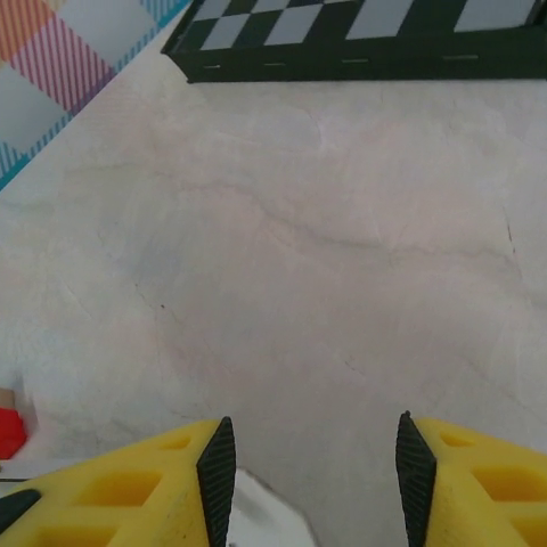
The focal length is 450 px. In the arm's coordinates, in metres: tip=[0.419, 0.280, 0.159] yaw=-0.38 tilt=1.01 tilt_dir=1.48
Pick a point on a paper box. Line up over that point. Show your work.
Paper box: pixel (269, 519)
Spot straight below the gripper: (444, 482)
Gap right in the picture ≈ -0.095 m
Gap up in the picture ≈ -0.015 m
Picture right, in the arm's axes = (cos(yaw), sin(yaw)) = (cos(-0.38), sin(-0.38)) = (0.929, -0.371)
Picture up, in the arm's axes = (-sin(yaw), cos(yaw)) = (0.371, 0.929)
Move = gap right × picture right + gap up × picture up = -0.095 × (0.929, -0.371) + (-0.015) × (0.371, 0.929) = (-0.094, 0.021) m
New position = tip + move = (0.419, 0.280) + (-0.094, 0.021) = (0.325, 0.301) m
Length of the move = √((-0.094)² + 0.021²) = 0.096 m
Lined up already (within 0.02 m)? 0.096 ≥ 0.02, so no
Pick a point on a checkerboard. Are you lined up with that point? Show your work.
Checkerboard: pixel (405, 30)
Spot straight below the gripper: (444, 482)
Gap right in the picture ≈ 0.023 m (measured in the arm's xy plane; from this camera angle, the point appears left of the landing spot)
Gap up in the picture ≈ 0.266 m
Picture right, in the arm's axes = (cos(yaw), sin(yaw)) = (cos(-0.38), sin(-0.38)) = (0.929, -0.371)
Picture up, in the arm's axes = (-sin(yaw), cos(yaw)) = (0.371, 0.929)
Move = gap right × picture right + gap up × picture up = 0.023 × (0.929, -0.371) + 0.266 × (0.371, 0.929) = (0.120, 0.239) m
New position = tip + move = (0.419, 0.280) + (0.120, 0.239) = (0.539, 0.519) m
Length of the move = √(0.120² + 0.239²) = 0.267 m
Lined up (within 0.02 m)? 0.267 ≥ 0.02, so no
